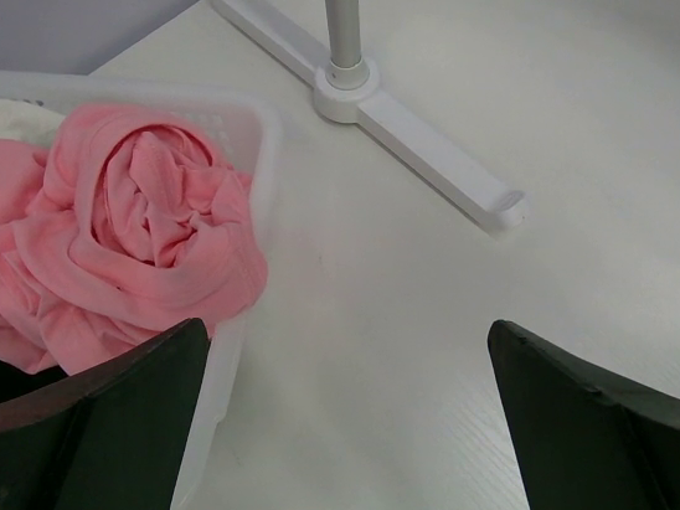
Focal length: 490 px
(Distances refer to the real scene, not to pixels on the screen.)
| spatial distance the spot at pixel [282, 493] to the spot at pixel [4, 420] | 27.8 centimetres |
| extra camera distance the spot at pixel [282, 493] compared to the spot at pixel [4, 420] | 24.4 centimetres |
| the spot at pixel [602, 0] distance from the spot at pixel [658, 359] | 32.6 centimetres |
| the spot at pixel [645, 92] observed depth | 39.4 centimetres |
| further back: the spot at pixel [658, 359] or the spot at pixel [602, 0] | The spot at pixel [602, 0] |
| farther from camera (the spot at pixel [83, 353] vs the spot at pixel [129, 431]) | The spot at pixel [83, 353] |
